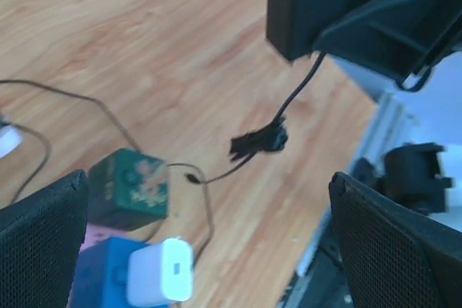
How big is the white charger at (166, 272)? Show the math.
Real size ≈ 5.0 cm
Edges: (127, 272), (192, 272)
Size in the image = 192 - 127 = 65 px
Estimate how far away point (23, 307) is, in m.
0.097
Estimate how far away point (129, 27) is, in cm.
58.1
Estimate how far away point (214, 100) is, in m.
0.598
